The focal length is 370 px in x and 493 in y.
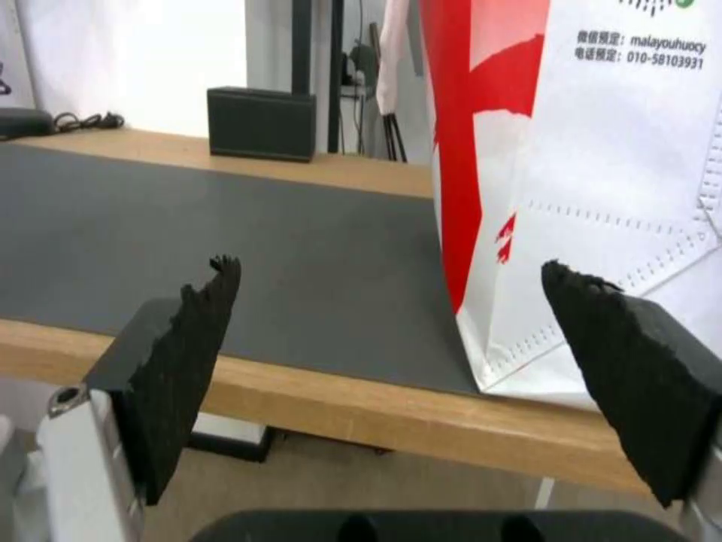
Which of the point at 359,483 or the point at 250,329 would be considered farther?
the point at 359,483

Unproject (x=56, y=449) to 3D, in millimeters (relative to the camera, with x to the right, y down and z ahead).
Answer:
(-54, 24, 64)

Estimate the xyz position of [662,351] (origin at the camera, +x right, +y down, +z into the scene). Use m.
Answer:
(0.068, 0.014, 0.083)

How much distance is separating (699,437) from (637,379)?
15 mm

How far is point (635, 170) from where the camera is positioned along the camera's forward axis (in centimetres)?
18.7

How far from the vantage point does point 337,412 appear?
24.7 centimetres

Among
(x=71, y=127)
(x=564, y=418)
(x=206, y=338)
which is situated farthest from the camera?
(x=71, y=127)

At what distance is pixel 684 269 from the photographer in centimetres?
19.5

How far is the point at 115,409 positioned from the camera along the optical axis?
0.074 m

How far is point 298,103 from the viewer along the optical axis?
71.7 cm

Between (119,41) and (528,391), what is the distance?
3.386 feet

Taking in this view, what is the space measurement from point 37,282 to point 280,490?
99.8 centimetres

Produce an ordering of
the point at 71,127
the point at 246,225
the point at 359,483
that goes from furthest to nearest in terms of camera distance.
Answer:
the point at 359,483, the point at 71,127, the point at 246,225

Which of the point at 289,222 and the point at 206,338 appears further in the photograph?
the point at 289,222

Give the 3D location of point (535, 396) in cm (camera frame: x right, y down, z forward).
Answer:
(11.1, 6.0, 23.3)

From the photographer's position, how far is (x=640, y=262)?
0.198 metres

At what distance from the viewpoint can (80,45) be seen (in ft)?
2.857

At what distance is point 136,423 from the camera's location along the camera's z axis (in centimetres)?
7.6

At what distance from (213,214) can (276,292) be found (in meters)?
0.199

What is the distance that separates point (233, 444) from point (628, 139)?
51.48 inches

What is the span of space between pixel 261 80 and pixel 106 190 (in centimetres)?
51.3

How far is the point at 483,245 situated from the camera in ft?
0.732

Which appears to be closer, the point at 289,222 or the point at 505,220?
the point at 505,220
